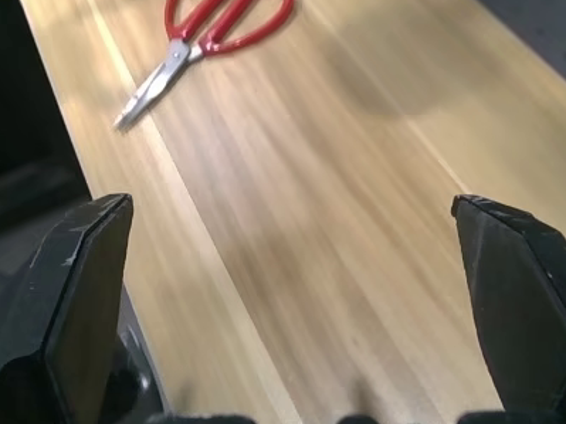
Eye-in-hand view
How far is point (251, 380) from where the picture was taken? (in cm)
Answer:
About 27.1 cm from the camera.
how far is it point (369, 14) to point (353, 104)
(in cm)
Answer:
Approximately 8.1 cm.
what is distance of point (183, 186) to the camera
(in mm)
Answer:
330 mm from the camera.
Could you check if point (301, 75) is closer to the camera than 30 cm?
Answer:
No
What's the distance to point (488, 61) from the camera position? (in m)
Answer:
Somewhere near 0.358 m.
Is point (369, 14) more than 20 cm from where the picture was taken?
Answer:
Yes
